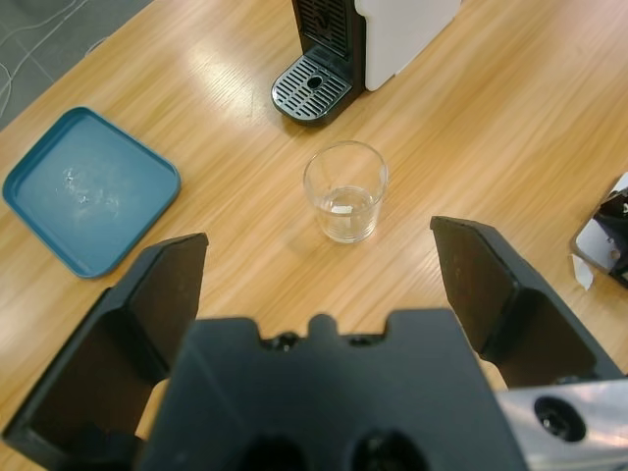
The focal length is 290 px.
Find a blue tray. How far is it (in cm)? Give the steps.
Pixel: (90, 188)
Endpoints: (43, 241), (133, 139)
Apparent size = √((133 − 43)² + (241 − 139)²) = 136 px
Physical size ≈ 17.1 cm
Distance from the camera = focal length × physical size / apparent size = 290 × 17.1 / 136 = 36.5 cm
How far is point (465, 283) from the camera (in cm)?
9.6
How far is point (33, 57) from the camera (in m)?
1.682
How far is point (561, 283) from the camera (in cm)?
28.0
